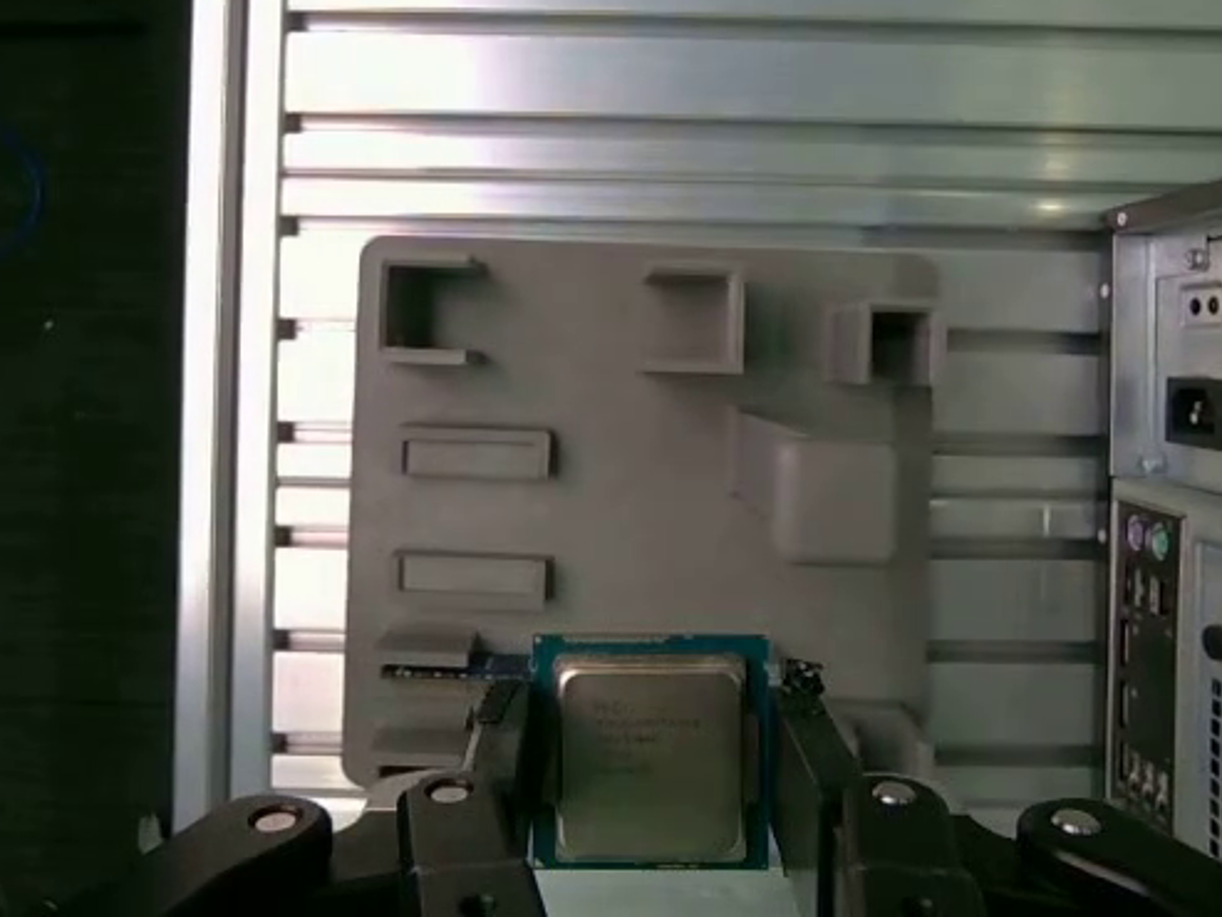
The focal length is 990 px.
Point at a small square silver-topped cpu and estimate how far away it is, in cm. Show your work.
Position in the image: (653, 724)
Opposite edges: (653, 655), (653, 861)
Size in pixels = 861 - 655 = 206 px
Physical size: about 3.2 cm
Depth = focal length * physical size / size in pixels = 990 * 3.2 / 206 = 15.4 cm
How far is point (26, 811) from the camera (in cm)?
122.5
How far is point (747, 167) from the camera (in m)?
0.38
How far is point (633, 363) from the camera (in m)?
0.37
